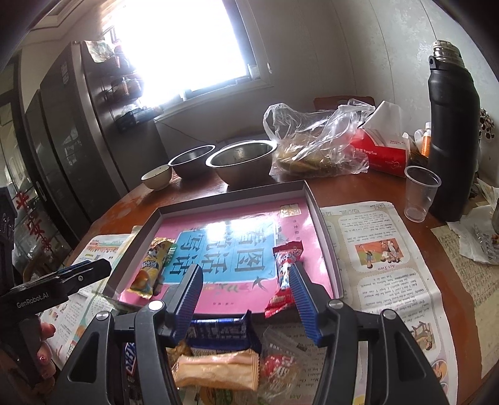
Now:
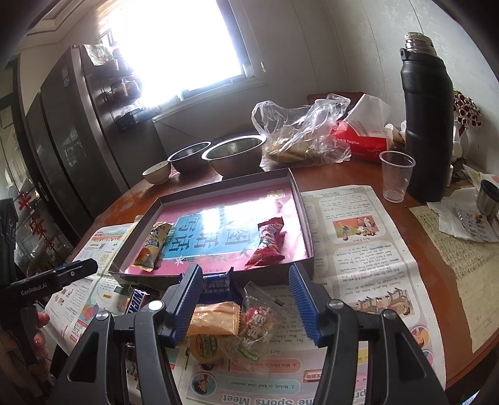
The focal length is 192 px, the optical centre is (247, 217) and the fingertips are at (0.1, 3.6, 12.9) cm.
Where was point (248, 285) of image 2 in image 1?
[267, 330]
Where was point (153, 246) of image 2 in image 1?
[152, 268]
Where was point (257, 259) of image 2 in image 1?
[281, 303]
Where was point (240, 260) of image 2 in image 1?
[254, 293]
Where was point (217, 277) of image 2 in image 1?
[231, 322]
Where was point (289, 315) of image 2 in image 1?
[311, 357]
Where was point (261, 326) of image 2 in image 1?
[284, 378]
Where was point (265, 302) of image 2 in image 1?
[288, 349]
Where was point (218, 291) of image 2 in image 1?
[232, 338]
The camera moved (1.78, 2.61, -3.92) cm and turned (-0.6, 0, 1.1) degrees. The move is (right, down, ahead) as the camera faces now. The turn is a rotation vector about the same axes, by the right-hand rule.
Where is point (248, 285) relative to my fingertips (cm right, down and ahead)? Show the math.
Same point in image 1: (267, 330)
Lens distortion: too large to triangulate
Depth by eye ≈ 17.9 cm
Right of the camera ≈ 0.1 cm
Down from the camera ≈ 6.6 cm
Offset = (right, down, depth) - fingertips = (0.1, 6.6, 17.9) - (0.1, 3.6, 12.9) = (0.0, 3.0, 5.0) cm
Is that point where the fingertips would close? no
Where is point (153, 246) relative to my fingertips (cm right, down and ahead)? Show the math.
Same point in image 1: (152, 268)
Lens distortion: too large to triangulate
Depth by eye ≈ 28.2 cm
Right of the camera ≈ -15.2 cm
Down from the camera ≈ 4.7 cm
Offset = (right, down, depth) - fingertips = (-15.2, 4.7, 28.2) - (0.1, 3.6, 12.9) = (-15.3, 1.1, 15.3) cm
Is that point where the fingertips would close? no
